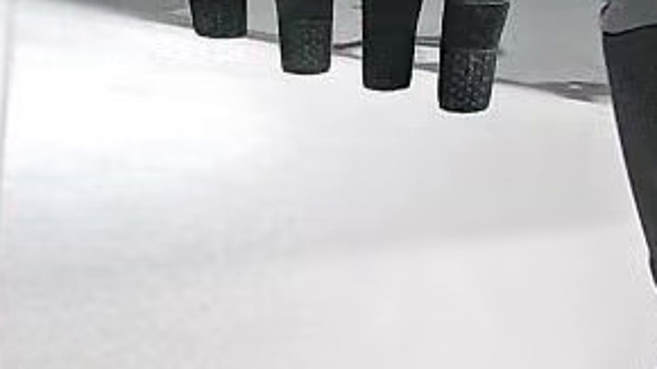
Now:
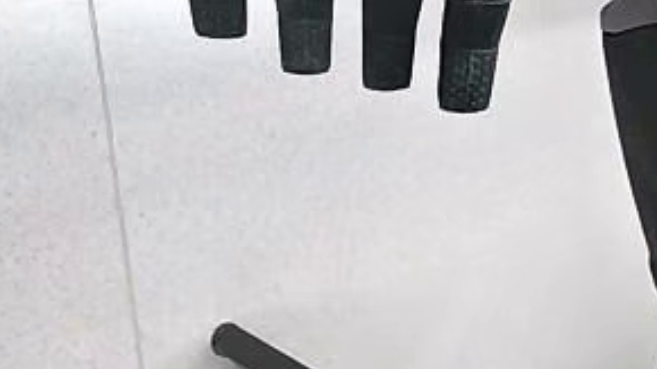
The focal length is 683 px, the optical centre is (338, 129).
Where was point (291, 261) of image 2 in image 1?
out of view
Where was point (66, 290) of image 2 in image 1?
out of view
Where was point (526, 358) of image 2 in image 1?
out of view
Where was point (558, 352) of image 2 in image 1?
out of view
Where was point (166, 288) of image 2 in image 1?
out of view
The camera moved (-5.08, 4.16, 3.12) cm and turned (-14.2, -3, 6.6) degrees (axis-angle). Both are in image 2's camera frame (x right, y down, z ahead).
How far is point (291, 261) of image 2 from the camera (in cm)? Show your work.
In image 1: out of view, so can't triangulate
Estimated depth ≈ 69.2 cm
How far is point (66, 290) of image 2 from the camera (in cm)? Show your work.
In image 1: out of view, so can't triangulate
Estimated depth ≈ 54.3 cm
